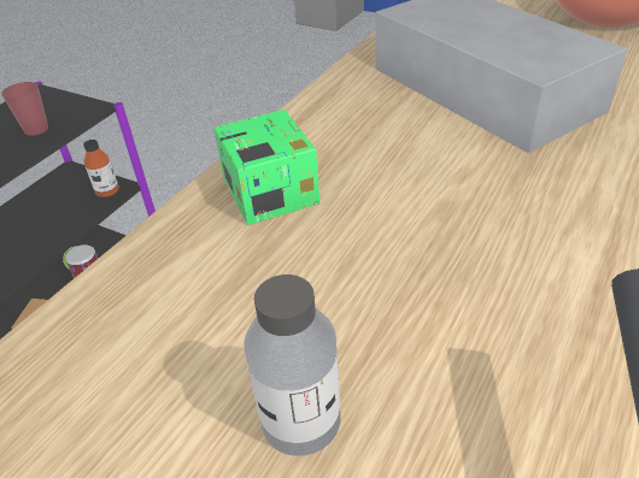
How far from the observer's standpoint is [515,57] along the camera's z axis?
0.570 m

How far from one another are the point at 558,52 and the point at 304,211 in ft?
0.968

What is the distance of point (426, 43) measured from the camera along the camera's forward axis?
2.058 feet

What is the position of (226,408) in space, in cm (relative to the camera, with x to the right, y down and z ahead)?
(-5.9, 10.8, 37.9)

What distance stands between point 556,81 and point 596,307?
0.722 feet

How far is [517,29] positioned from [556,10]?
26.7 cm

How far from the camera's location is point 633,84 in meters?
0.660

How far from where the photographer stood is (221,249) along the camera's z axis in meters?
0.492

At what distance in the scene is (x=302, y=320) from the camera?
11.43 inches

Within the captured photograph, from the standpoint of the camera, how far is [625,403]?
36.5 centimetres

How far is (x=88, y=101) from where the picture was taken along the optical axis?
1.287 meters

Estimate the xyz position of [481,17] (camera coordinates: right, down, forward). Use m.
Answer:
(0.177, -0.242, 0.646)

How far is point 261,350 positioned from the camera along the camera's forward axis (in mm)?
302

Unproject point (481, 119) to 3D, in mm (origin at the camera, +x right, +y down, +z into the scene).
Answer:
(165, -122, 605)

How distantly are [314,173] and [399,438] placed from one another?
0.236 m

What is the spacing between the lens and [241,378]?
39.5 cm

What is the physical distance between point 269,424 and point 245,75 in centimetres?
260.0
